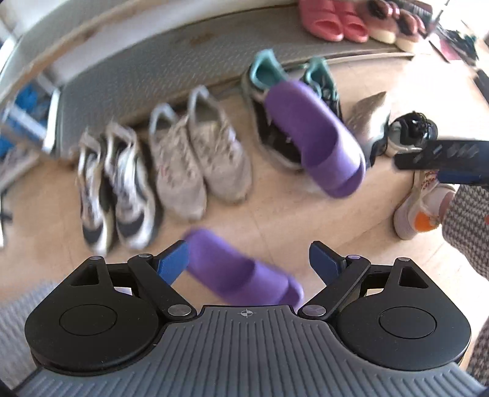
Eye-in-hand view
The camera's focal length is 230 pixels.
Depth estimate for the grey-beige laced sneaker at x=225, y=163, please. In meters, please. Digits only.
0.438
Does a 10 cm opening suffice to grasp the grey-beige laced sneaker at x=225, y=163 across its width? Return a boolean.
true
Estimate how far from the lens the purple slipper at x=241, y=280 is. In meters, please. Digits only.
0.368
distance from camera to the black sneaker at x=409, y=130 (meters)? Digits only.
0.430
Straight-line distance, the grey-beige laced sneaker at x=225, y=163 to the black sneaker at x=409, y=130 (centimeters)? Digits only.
43.2
